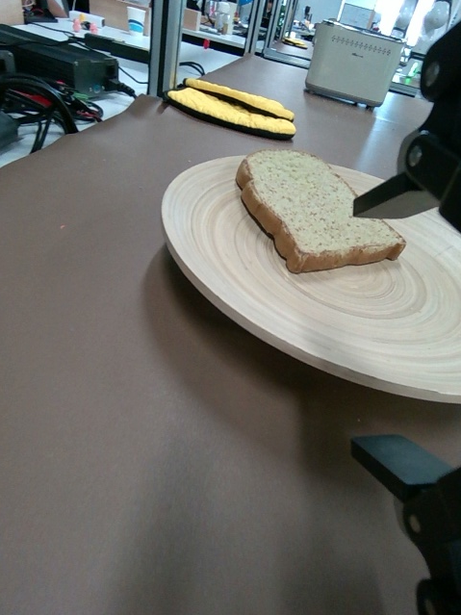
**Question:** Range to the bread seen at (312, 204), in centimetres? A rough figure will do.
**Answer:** Approximately 32cm.

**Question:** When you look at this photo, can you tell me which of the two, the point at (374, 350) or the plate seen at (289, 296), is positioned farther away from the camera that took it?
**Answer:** The plate seen at (289, 296).

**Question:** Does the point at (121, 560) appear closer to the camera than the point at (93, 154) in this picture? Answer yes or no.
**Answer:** Yes.

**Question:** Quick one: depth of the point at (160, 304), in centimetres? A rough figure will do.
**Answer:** Approximately 25cm.

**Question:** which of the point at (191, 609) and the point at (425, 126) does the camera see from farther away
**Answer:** The point at (191, 609).

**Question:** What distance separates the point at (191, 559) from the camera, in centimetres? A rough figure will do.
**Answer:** Approximately 14cm.

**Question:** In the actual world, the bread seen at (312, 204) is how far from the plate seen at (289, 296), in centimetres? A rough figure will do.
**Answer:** Approximately 11cm.

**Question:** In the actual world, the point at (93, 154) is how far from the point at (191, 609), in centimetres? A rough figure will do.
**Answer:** Approximately 43cm.

